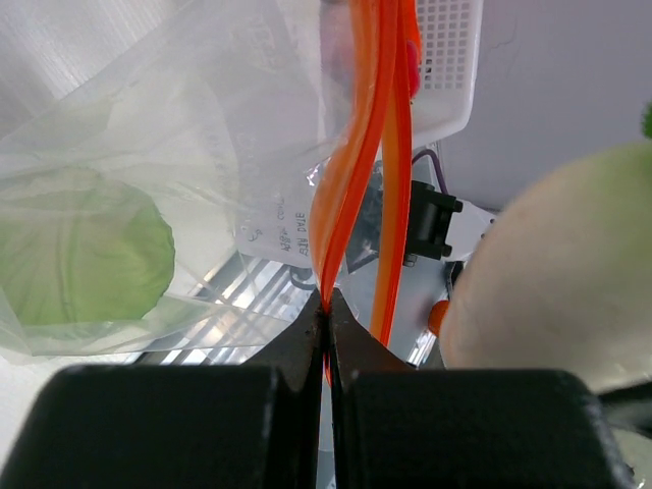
The distance between the lens and the point at (222, 318) is 39 centimeters.
Depth-wise, of the point at (121, 406) and the point at (607, 137), the nearer is the point at (121, 406).
The range from the camera to the point at (470, 226) is 40 centimeters.
Measured from the camera, the closer of the point at (539, 104) and the point at (311, 316) is the point at (311, 316).
Seen from the camera, the point at (365, 352) lies at a depth of 9 centimeters.
